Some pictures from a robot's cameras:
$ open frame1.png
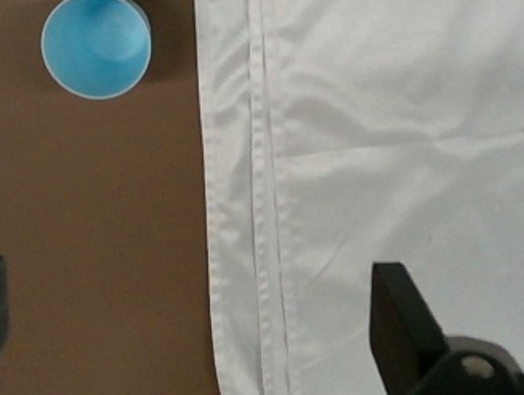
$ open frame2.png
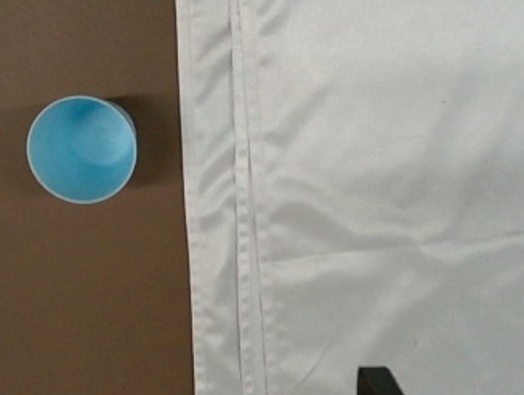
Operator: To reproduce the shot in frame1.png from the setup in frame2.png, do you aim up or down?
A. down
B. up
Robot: A. down
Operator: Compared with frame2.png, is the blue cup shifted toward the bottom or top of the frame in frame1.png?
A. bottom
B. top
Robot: B. top
